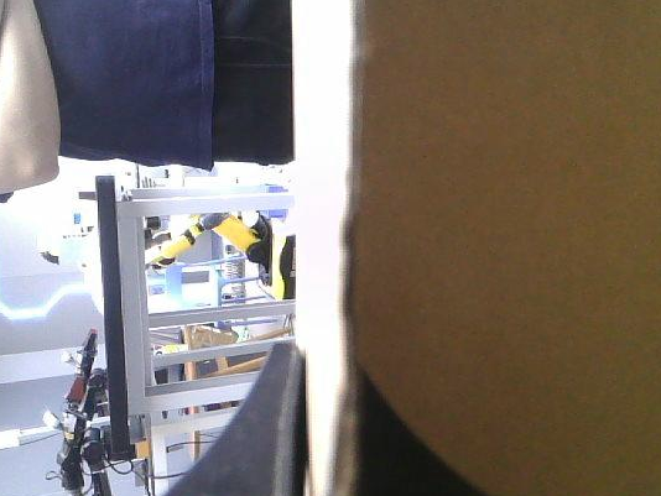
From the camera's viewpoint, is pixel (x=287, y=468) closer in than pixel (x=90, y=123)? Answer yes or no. yes
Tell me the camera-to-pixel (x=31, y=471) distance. 3.778 m
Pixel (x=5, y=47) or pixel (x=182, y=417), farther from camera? pixel (x=182, y=417)
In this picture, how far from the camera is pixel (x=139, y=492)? 2.545 m
